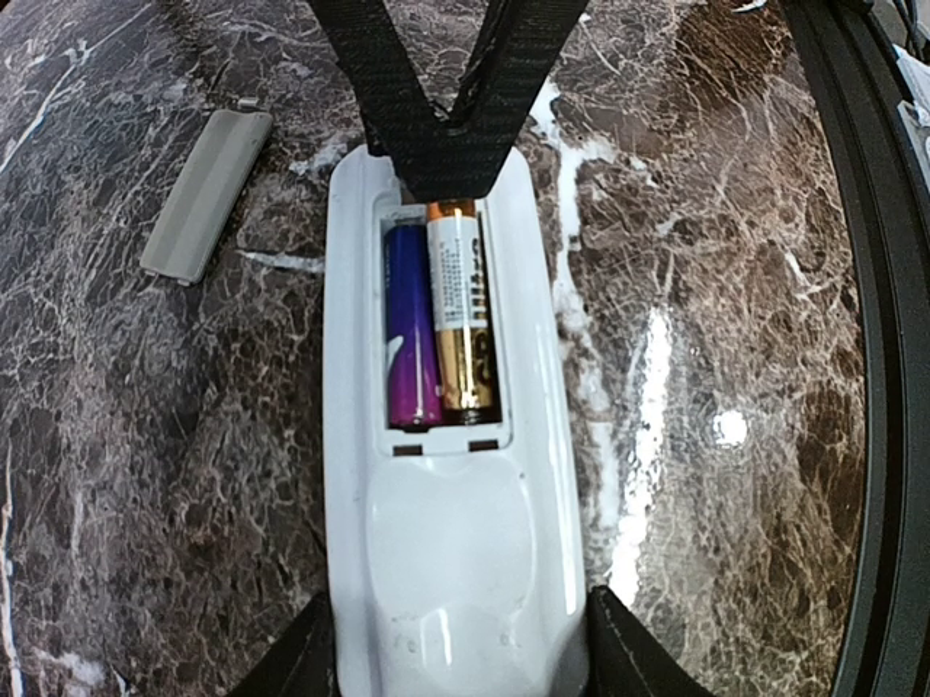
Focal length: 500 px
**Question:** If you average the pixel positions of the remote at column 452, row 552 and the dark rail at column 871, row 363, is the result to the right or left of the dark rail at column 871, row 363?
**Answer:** left

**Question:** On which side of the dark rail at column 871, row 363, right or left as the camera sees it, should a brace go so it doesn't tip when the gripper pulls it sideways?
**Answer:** left

